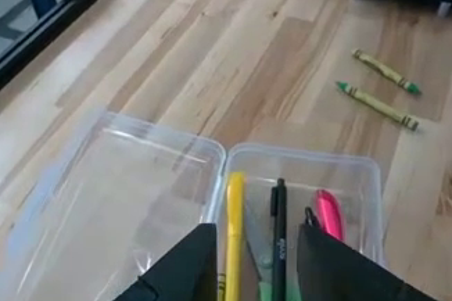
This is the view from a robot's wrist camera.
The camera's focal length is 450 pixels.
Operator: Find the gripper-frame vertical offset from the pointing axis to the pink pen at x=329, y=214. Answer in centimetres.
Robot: down 10.8 centimeters
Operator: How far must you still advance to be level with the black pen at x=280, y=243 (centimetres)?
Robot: about 22.6 centimeters
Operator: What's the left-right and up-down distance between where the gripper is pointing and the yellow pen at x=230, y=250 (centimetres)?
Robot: left 0.4 centimeters; down 12.6 centimeters
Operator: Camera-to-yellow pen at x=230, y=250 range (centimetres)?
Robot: about 35.8 centimeters
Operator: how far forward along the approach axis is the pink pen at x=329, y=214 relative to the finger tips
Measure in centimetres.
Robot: about 24.7 centimeters
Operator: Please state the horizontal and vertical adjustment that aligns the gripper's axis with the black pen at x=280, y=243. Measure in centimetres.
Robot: right 3.6 centimeters; down 12.4 centimeters
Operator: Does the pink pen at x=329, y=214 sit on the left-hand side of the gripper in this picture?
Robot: no
